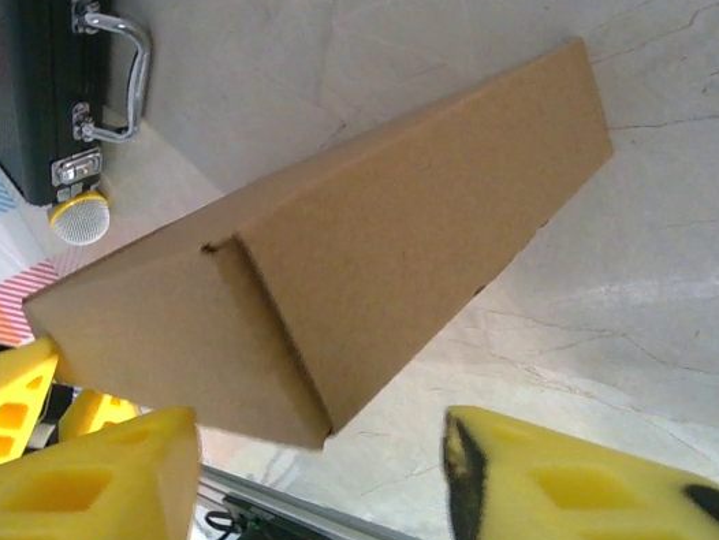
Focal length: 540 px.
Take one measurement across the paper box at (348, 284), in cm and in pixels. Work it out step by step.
Physical size ≈ 17.0 cm
Edge pixels: (122, 394), (606, 160)
Size in the image = √((606 - 122)² + (394 - 160)²) = 538 px
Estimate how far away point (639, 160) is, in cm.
17.0
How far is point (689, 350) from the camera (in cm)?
18.6
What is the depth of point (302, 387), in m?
0.09
